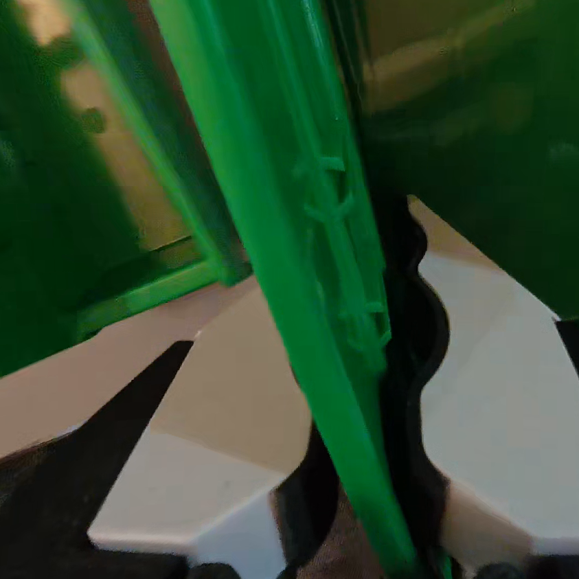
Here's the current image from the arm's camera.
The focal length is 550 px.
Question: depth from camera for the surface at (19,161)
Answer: The camera is 29.0 cm from the surface at (19,161).

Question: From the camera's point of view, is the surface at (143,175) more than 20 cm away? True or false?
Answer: True

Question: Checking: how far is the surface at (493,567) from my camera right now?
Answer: Roughly 5.9 cm from the viewpoint.

